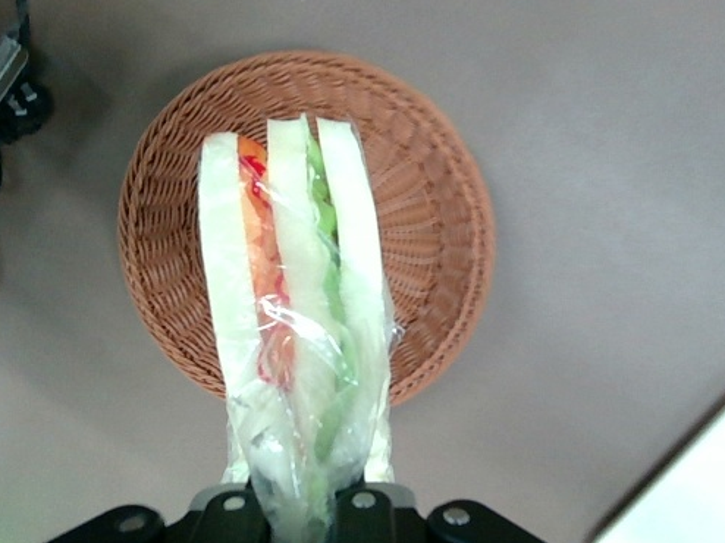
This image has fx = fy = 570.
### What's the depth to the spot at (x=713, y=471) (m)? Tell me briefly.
Estimated at 0.513 metres.

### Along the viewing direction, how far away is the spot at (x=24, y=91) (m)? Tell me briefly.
I'd say 0.466 metres.

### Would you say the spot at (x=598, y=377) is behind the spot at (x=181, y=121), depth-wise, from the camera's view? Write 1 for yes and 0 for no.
1

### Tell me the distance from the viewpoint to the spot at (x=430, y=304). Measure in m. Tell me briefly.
I'd say 0.480 metres.

